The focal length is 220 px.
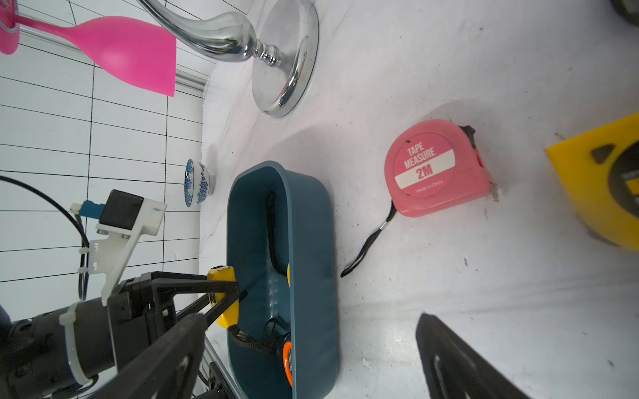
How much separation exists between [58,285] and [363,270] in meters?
0.731

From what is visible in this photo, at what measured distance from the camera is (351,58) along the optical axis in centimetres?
23.6

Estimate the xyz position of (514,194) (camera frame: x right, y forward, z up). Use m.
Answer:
(0.119, 0.131, 0.003)

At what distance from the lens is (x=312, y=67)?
0.284m

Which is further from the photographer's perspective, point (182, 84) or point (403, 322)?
point (182, 84)

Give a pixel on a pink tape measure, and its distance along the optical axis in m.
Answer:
(435, 168), 0.147 m

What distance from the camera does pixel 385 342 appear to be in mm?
191

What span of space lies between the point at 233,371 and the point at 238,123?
0.418m

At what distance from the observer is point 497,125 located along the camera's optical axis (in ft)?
0.453

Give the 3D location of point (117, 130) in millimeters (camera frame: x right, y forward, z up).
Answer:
(-547, 631, 184)

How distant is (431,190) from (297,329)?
0.466 ft

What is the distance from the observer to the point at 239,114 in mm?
488

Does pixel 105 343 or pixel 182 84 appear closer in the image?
pixel 105 343

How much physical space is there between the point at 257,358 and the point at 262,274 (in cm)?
9.9

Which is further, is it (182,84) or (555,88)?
(182,84)

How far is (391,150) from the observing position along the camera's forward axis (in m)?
0.172

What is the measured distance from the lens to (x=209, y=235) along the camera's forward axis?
626 millimetres

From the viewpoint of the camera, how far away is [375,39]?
21.2 cm
